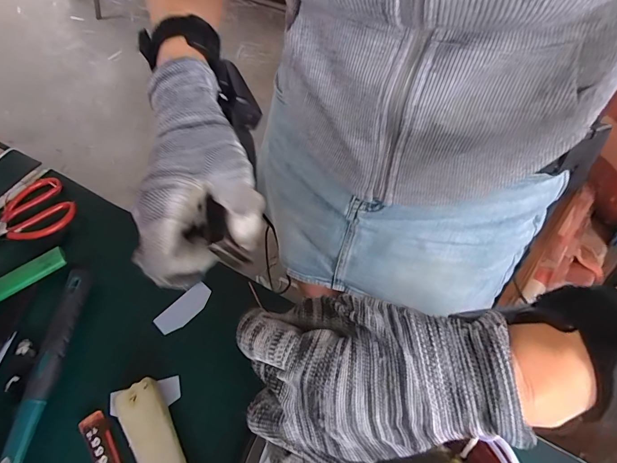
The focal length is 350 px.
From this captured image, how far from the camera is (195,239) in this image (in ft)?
0.661

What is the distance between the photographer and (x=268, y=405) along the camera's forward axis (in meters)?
0.170

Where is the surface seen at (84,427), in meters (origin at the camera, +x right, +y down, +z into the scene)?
(-0.213, 0.187, 0.311)

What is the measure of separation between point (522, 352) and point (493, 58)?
17.5 centimetres

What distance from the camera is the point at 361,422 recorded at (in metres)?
0.155

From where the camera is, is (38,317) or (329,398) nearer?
(329,398)

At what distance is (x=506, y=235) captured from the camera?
0.401m

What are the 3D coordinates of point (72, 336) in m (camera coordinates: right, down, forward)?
(-0.251, 0.112, 0.346)

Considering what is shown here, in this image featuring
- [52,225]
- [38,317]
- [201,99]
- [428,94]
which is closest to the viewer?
[201,99]

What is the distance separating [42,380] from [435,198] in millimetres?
418

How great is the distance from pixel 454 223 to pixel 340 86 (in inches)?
7.68

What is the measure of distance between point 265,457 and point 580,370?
148 millimetres

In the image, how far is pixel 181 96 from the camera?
21.5 cm

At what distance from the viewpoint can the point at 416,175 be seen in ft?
1.069

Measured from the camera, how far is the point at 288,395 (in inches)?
6.59

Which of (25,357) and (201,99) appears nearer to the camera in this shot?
(201,99)

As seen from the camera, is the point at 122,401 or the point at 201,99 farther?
the point at 122,401

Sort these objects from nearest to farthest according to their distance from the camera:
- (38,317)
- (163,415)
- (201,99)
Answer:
(201,99), (163,415), (38,317)

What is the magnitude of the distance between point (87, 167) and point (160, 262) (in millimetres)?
1764

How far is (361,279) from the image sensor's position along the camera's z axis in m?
0.503

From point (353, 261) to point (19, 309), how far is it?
0.408m

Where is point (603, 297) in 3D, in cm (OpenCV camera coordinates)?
(12.6, 2.8, 16.6)

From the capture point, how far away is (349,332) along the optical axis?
17.9 cm
